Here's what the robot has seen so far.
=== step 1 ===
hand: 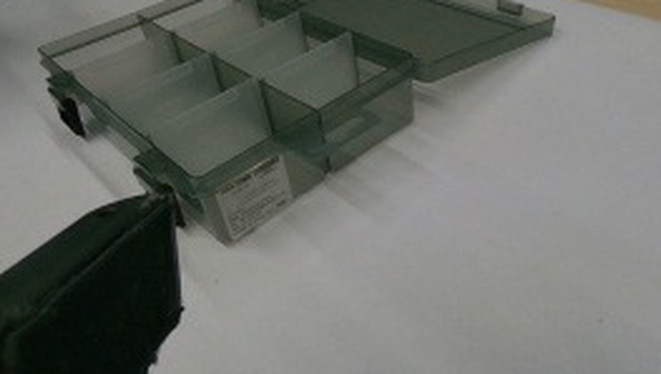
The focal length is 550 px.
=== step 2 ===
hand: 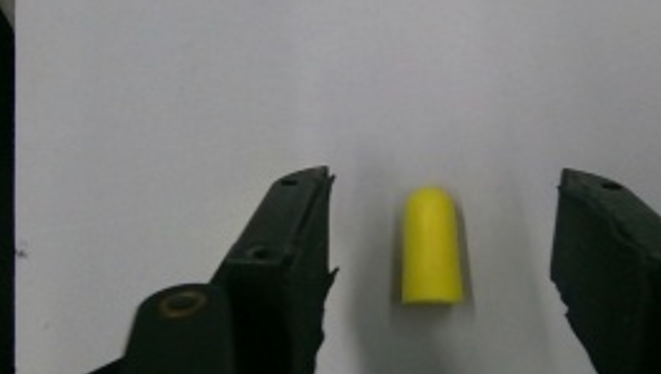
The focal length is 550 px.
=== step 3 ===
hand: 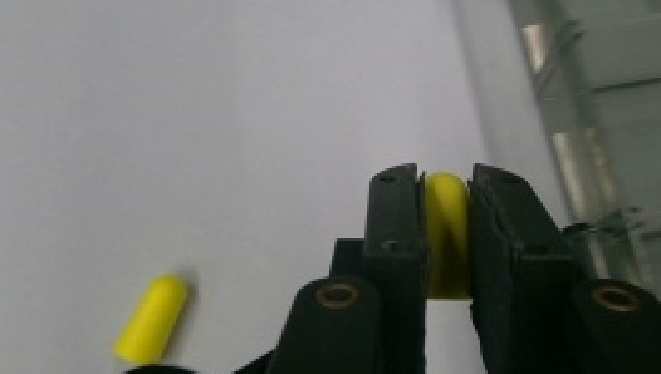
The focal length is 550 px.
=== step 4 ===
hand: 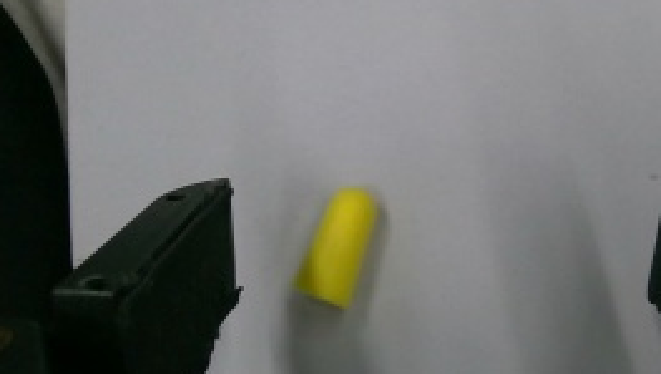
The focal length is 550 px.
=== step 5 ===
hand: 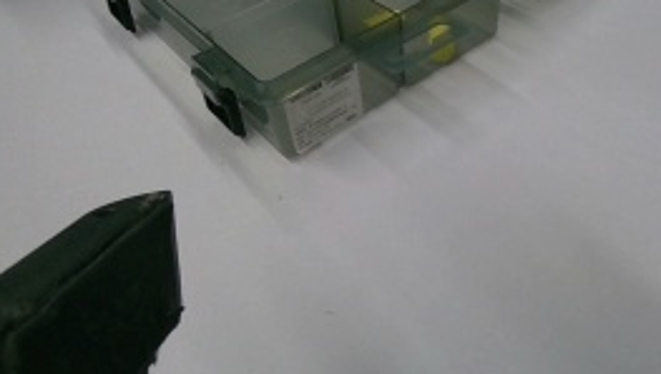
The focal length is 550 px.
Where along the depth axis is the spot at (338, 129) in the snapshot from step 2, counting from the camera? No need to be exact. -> 129 millimeters, roughly.
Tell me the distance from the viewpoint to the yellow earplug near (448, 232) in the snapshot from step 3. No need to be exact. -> Estimated at 90 millimeters.
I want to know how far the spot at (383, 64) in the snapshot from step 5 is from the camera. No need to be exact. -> It's roughly 225 millimeters from the lens.
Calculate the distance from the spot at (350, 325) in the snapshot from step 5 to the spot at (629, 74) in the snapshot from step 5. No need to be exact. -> Looks like 169 millimeters.
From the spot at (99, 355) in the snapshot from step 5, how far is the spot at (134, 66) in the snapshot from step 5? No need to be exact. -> Somewhere around 251 millimeters.
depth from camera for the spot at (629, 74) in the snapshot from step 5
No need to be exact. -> It's roughly 233 millimeters from the lens.
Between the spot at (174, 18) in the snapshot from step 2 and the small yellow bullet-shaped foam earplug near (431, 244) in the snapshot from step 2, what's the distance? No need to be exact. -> It's about 86 millimeters.
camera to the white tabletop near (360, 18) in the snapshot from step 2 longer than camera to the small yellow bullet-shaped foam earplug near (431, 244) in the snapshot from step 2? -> Yes.
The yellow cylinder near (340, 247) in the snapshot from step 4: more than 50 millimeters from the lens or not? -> Yes.
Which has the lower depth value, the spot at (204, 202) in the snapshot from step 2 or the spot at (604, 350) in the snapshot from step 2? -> The nearer one is the spot at (604, 350) in the snapshot from step 2.
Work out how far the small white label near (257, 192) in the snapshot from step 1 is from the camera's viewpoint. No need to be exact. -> It's about 249 millimeters away.
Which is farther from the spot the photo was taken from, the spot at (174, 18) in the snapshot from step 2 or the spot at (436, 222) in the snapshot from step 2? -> The spot at (174, 18) in the snapshot from step 2 is the farther one.
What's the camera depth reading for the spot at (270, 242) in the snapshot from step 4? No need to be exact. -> Estimated at 125 millimeters.
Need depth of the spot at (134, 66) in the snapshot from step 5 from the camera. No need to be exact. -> The camera is 295 millimeters from the spot at (134, 66) in the snapshot from step 5.
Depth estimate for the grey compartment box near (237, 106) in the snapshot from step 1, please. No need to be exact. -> About 281 millimeters.
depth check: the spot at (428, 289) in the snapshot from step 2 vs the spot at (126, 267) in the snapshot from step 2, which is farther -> Looks like the spot at (126, 267) in the snapshot from step 2.
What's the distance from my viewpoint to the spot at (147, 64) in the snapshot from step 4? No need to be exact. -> 142 millimeters or so.
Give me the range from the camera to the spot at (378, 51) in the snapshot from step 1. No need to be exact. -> I'd say 301 millimeters.
